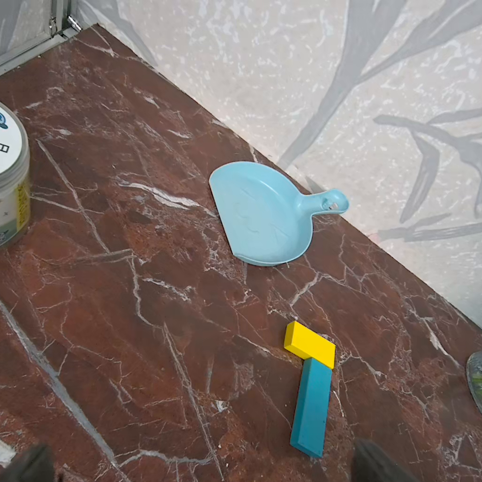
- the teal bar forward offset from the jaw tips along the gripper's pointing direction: 17.4 cm.
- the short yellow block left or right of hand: Right.
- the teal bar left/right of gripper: Right.
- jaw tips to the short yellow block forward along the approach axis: 22.9 cm.
